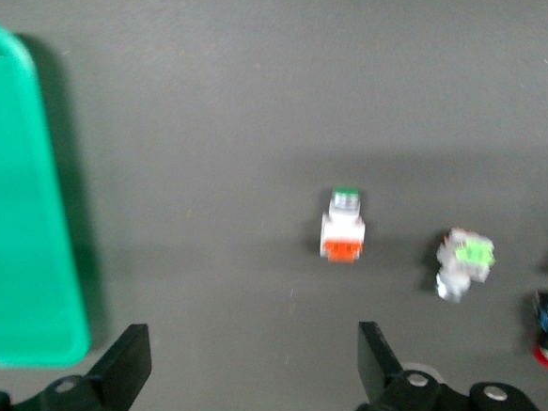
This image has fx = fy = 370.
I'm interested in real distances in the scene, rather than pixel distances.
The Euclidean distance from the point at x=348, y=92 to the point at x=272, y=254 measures 17.0 cm.
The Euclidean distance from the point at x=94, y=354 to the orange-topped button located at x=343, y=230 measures 32.1 cm.
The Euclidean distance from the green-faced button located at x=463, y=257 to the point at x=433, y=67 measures 17.1 cm.
